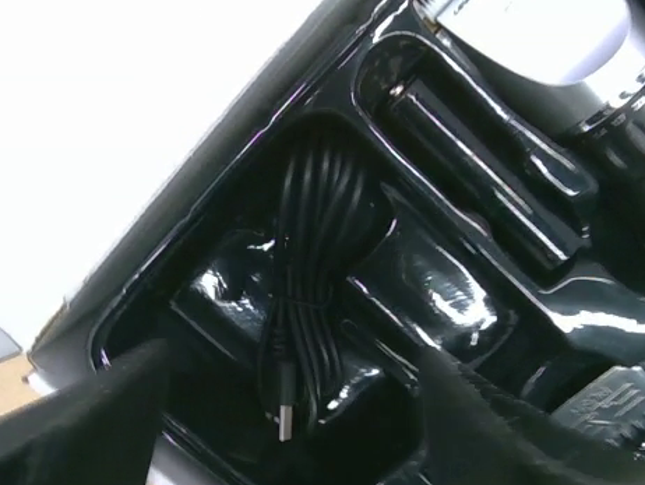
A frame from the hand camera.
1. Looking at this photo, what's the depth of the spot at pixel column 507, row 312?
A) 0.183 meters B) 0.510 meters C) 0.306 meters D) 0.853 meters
A)
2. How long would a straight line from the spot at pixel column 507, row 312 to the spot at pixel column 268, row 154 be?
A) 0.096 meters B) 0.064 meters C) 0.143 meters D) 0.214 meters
A)
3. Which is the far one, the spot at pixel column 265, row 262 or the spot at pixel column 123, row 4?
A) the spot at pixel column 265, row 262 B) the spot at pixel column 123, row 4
A)
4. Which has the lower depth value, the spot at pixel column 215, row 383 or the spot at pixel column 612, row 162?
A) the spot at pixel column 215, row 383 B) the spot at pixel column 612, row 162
B)
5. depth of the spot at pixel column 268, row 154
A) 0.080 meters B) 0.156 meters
B)
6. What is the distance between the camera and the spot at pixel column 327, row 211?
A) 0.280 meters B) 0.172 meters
B)
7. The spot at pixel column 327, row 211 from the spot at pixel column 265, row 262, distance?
0.031 meters.
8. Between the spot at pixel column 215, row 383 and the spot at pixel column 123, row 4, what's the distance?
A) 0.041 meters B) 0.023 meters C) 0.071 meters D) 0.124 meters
D)
